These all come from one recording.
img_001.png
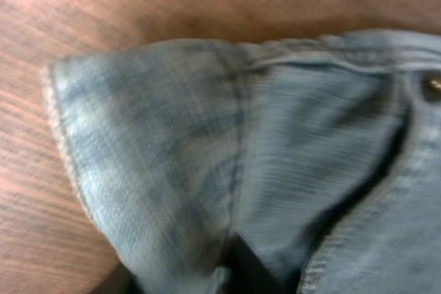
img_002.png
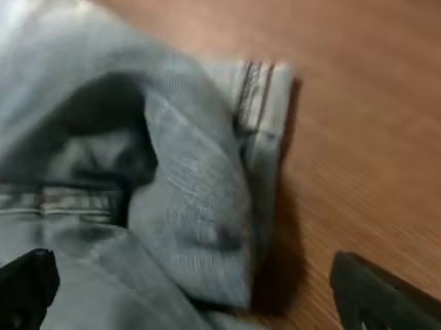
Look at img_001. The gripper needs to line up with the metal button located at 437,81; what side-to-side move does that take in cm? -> right: 8.5
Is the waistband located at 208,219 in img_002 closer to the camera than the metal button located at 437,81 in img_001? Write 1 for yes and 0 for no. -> 0
